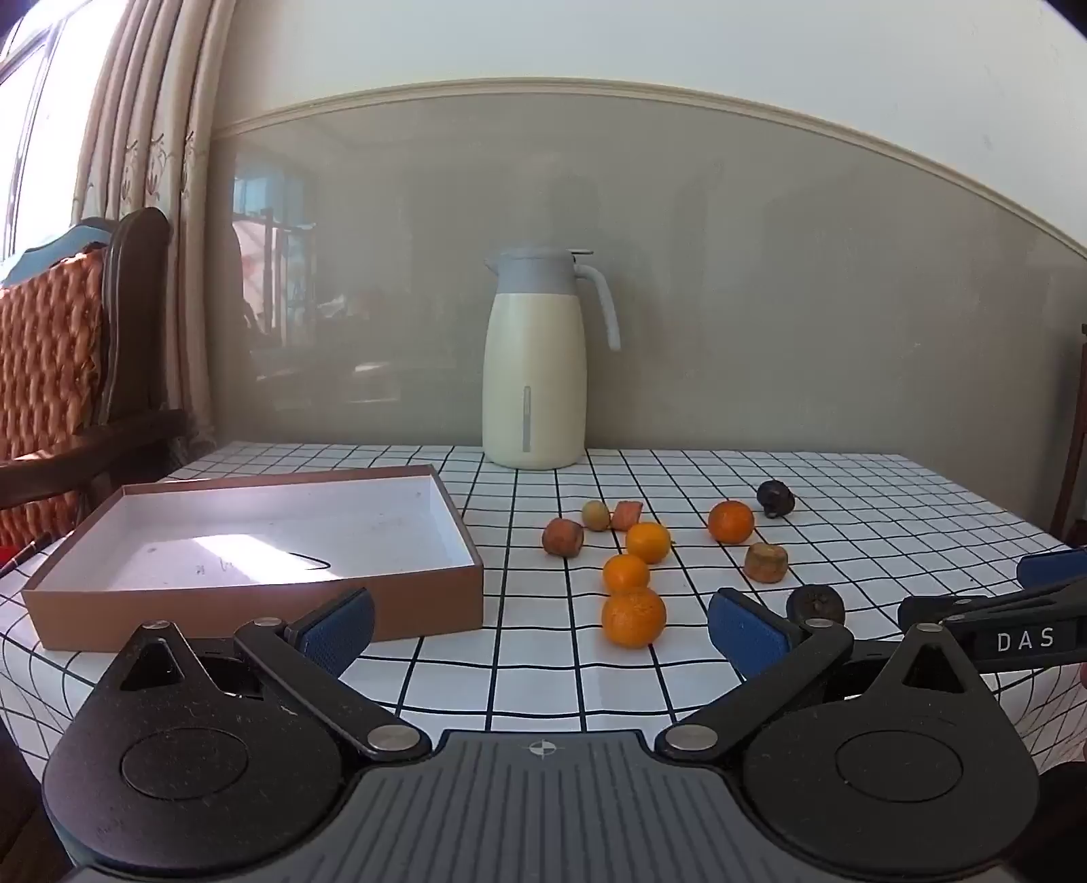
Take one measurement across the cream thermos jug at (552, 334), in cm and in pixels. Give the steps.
True size ≈ 26.8 cm
Opposite edges: (549, 468), (554, 248)
Size in pixels = √((554 − 549)² + (468 − 248)²) = 220 px
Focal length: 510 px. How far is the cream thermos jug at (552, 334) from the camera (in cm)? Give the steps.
Distance from the camera = focal length × true size / size in pixels = 510 × 26.8 / 220 = 62.1 cm
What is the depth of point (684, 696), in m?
0.25
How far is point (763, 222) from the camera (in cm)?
66.0
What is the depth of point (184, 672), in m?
0.06
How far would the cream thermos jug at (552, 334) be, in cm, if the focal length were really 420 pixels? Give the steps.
Distance from the camera = focal length × true size / size in pixels = 420 × 26.8 / 220 = 51.2 cm
